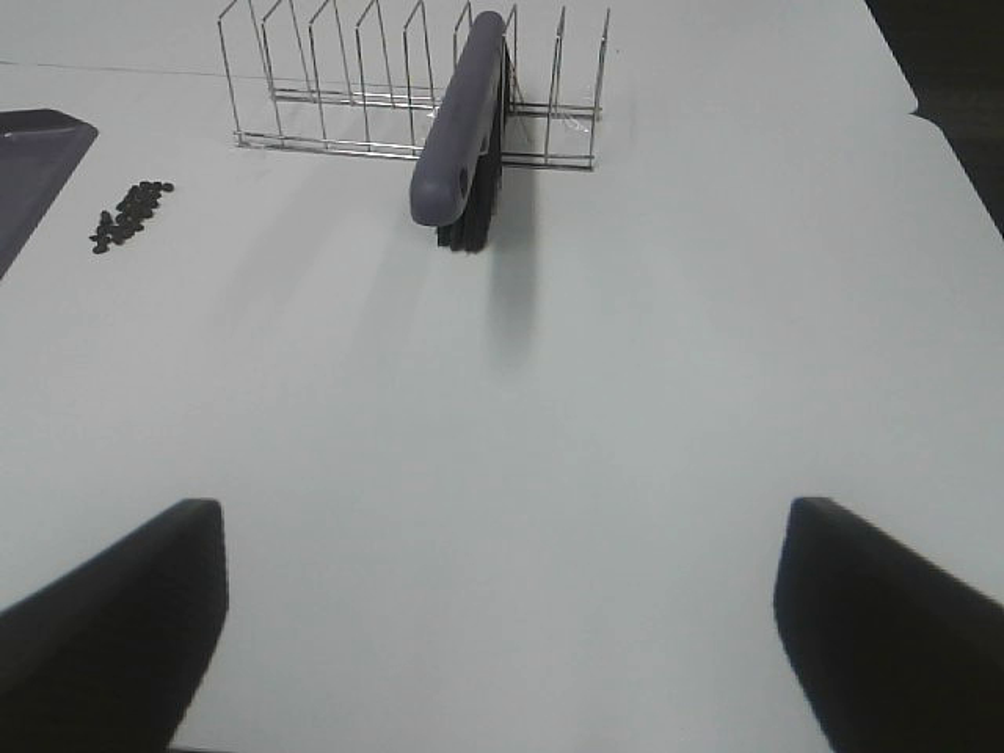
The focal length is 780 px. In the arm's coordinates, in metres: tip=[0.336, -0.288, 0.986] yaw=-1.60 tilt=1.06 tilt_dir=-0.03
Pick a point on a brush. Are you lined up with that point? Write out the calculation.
Brush: pixel (455, 127)
Where the gripper would land if lowered vertically: below the image
Offset right in the image ≈ -0.020 m
Offset up in the image ≈ 0.333 m
Image right, in the arm's axes = (cos(yaw), sin(yaw)) = (cos(-1.60), sin(-1.60)) = (-0.029, -1.000)
Image up, in the arm's axes = (-sin(yaw), cos(yaw)) = (1.000, -0.029)
Move = offset right * image right + offset up * image up = -0.020 * (-0.029, -1.000) + 0.333 * (1.000, -0.029) = (0.334, 0.010) m
Target = tip + move = (0.336, -0.288) + (0.334, 0.010) = (0.670, -0.278) m
Distance to move = sqrt(0.334^2 + 0.010^2) = 0.334 m
Lined up (within 0.02 m)? 0.334 >= 0.02, so no
